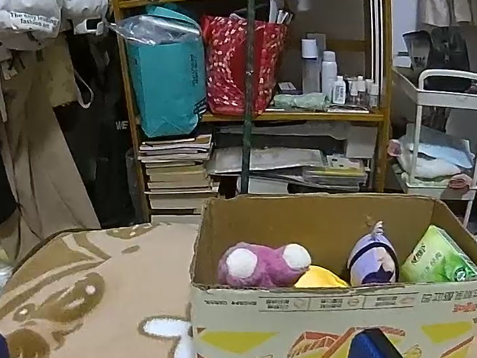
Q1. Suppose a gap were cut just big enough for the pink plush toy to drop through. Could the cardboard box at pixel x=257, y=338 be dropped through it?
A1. no

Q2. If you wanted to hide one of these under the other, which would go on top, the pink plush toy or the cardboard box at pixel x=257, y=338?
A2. the cardboard box

